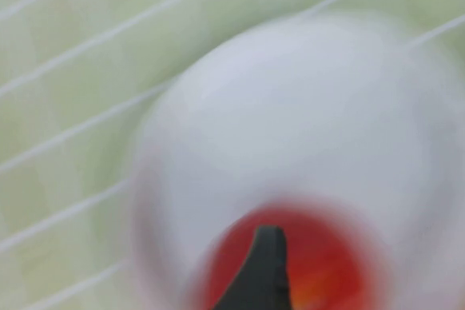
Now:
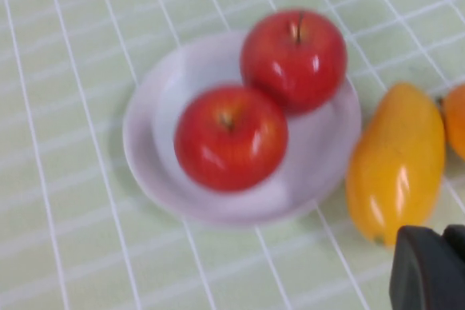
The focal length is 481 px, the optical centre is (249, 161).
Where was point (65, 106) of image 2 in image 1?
[14, 163]
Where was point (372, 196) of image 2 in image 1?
out of view
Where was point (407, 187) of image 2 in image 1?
out of view
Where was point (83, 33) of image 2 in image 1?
[9, 24]
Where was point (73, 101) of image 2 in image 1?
[23, 155]
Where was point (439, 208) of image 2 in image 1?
out of view
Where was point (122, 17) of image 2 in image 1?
out of view
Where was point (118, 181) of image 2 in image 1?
[114, 289]
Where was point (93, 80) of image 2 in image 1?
[44, 114]
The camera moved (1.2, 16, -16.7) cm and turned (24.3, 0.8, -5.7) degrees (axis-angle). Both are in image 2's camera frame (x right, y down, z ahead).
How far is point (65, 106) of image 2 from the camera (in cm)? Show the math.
Match in image 1: (14, 163)
Lens distortion: small
With the camera's turn undone = (14, 163) rotated by (-24.3, -0.8, 5.7) degrees = (-25, 353)
Shift in y = 353 - 106 = 247 px
Pixels from centre = 353 - 161 = 192 px
Depth = (focal length × move down - pixels from centre × move ahead) / shift = (481 × 16 - 192 × (-16.7)) / 247 = (7696 - (-3206.4)) / 247 = 10902.4 / 247 = 44.1 cm
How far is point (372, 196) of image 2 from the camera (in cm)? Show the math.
Match in image 1: out of view, so can't triangulate
Depth by eye ≈ 30.4 cm
